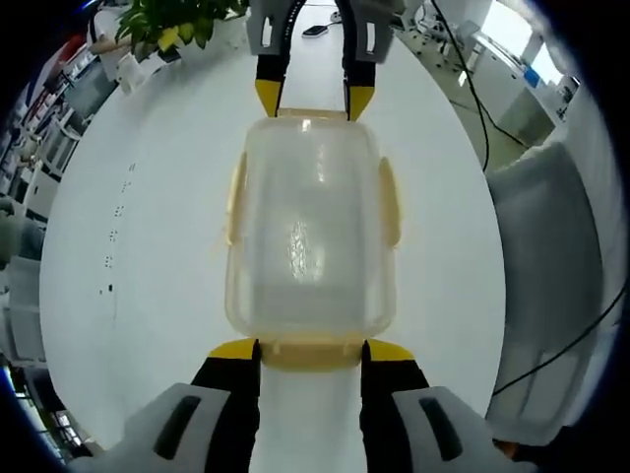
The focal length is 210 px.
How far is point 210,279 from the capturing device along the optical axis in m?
0.209

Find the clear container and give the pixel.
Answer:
(310,232)

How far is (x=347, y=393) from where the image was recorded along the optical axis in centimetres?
17.7

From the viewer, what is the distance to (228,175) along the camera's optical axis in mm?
240

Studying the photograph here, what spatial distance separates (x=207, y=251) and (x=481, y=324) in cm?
35.6

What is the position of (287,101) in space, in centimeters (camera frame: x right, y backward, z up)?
(-3.7, -27.4, 22.6)

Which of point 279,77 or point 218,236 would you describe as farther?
point 218,236

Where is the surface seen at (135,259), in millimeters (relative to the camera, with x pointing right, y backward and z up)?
(-248, -215, -22)

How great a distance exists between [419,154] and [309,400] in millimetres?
340

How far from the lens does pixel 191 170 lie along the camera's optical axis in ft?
0.802

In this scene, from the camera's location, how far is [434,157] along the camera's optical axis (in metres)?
0.247

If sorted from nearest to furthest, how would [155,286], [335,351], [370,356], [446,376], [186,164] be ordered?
[370,356]
[335,351]
[446,376]
[155,286]
[186,164]

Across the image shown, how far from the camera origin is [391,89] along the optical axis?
28.8cm

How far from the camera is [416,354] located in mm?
186

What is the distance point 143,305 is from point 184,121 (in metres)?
0.311

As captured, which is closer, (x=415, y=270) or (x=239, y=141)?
(x=415, y=270)

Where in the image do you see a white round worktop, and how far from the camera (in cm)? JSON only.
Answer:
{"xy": [149, 256], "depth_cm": 21.5}

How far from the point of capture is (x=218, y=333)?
0.638ft

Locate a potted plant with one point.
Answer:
(172,18)

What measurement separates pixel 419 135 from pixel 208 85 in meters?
0.423
